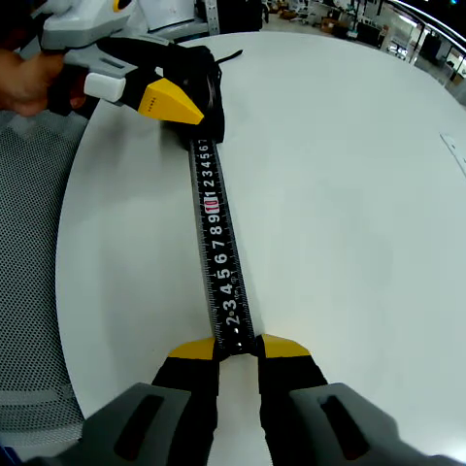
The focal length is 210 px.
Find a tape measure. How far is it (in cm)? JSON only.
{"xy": [232, 325], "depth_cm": 11.2}
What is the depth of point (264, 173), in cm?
16.4
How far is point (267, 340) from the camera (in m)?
0.099
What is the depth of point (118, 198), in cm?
16.4
